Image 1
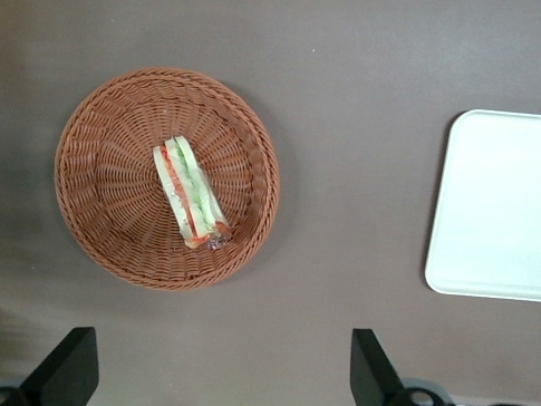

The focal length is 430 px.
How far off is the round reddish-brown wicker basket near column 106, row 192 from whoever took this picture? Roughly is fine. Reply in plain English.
From the lens, the round reddish-brown wicker basket near column 106, row 192 is about 0.60 m away.
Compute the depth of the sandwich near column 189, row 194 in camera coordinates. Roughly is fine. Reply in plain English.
The depth at the sandwich near column 189, row 194 is 0.52 m.
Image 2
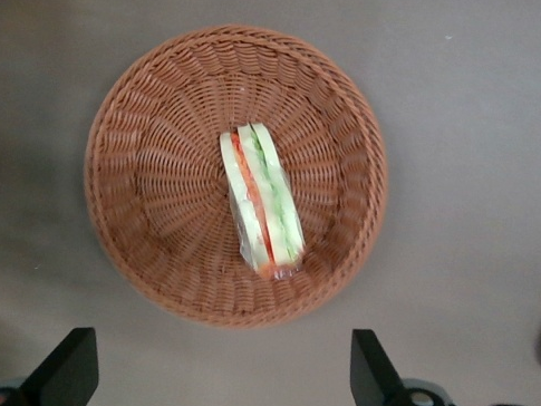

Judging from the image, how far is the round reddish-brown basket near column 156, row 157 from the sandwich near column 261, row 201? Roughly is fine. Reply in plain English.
Going straight from the round reddish-brown basket near column 156, row 157 to the sandwich near column 261, row 201 covers 0.14 m.
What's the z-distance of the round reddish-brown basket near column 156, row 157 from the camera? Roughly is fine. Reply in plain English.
Along the camera's viewing axis, the round reddish-brown basket near column 156, row 157 is 0.46 m out.
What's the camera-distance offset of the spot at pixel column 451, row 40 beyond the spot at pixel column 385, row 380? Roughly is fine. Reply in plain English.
Along the optical axis, the spot at pixel column 451, row 40 lies beyond the spot at pixel column 385, row 380 by 0.31 m.
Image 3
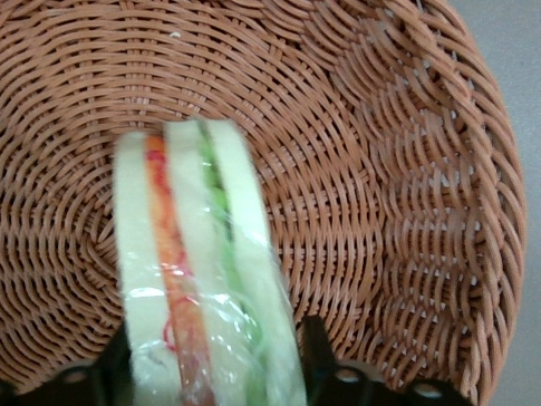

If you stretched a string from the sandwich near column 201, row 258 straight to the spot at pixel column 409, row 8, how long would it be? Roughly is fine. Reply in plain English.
The real-world distance between the sandwich near column 201, row 258 and the spot at pixel column 409, row 8 is approximately 0.10 m.
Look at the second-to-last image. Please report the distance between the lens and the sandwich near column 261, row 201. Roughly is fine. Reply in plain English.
Seen from the camera, the sandwich near column 261, row 201 lies at a depth of 0.38 m.
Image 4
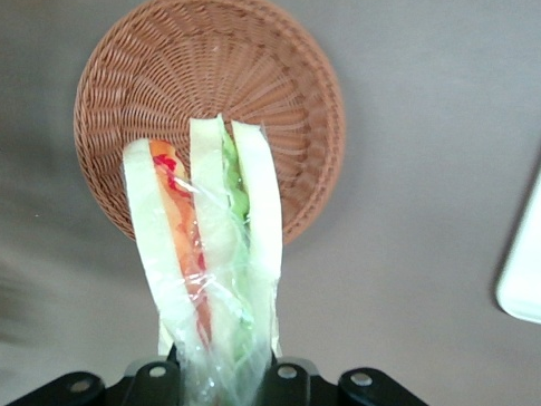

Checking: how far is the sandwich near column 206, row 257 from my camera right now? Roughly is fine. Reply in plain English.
From where the picture was taken, the sandwich near column 206, row 257 is about 0.13 m away.
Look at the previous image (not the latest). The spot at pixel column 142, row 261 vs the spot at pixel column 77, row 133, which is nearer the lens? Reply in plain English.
Of the spot at pixel column 77, row 133 and the spot at pixel column 142, row 261, the one nearer the lens is the spot at pixel column 142, row 261.
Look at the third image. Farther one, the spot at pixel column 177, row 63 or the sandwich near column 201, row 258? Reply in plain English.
Between the spot at pixel column 177, row 63 and the sandwich near column 201, row 258, the object deeper in the scene is the spot at pixel column 177, row 63.
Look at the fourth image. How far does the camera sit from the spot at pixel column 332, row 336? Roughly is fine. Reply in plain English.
Measured from the camera, the spot at pixel column 332, row 336 is 0.56 m away.
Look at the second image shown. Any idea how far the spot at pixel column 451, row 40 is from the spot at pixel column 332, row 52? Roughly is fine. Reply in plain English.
In the real scene, the spot at pixel column 451, row 40 and the spot at pixel column 332, row 52 are separated by 0.12 m, point to point.
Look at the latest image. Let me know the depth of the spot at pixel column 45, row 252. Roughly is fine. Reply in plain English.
The camera sees the spot at pixel column 45, row 252 at a depth of 0.56 m.
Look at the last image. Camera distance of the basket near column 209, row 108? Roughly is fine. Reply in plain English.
From where the picture was taken, the basket near column 209, row 108 is about 0.49 m away.
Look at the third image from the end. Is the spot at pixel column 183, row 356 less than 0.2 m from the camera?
no
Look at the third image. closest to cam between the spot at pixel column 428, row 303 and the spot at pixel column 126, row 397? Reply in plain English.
Between the spot at pixel column 428, row 303 and the spot at pixel column 126, row 397, the lens is nearest to the spot at pixel column 126, row 397.
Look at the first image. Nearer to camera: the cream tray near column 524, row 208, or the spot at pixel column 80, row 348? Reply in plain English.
For the cream tray near column 524, row 208 versus the spot at pixel column 80, row 348, closer to the camera is the spot at pixel column 80, row 348.
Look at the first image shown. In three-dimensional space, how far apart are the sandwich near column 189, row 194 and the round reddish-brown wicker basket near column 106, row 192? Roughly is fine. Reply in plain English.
distance from the sandwich near column 189, row 194 to the round reddish-brown wicker basket near column 106, row 192 is roughly 0.16 m
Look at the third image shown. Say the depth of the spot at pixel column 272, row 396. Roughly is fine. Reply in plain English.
From where the picture was taken, the spot at pixel column 272, row 396 is about 0.12 m away.
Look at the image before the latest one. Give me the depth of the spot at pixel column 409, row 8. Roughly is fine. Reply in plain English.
The z-distance from the camera to the spot at pixel column 409, row 8 is 0.14 m.
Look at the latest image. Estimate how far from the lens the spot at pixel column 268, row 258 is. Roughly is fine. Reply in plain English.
The distance from the camera to the spot at pixel column 268, row 258 is 0.13 m.
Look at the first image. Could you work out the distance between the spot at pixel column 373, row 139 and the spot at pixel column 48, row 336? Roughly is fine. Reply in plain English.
The direct distance between the spot at pixel column 373, row 139 and the spot at pixel column 48, row 336 works out to 0.57 m.
